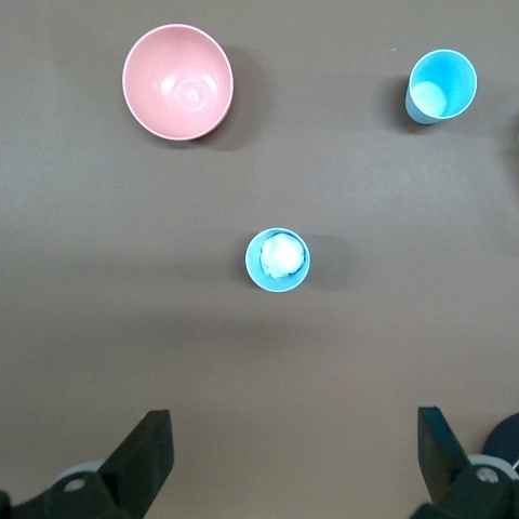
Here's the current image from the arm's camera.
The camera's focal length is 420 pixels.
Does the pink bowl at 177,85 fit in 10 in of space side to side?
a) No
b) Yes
b
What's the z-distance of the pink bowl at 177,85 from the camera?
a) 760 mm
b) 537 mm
b
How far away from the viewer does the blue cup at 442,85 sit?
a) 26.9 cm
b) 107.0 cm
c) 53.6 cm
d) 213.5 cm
c
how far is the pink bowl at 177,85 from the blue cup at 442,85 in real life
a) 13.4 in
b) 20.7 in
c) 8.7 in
a
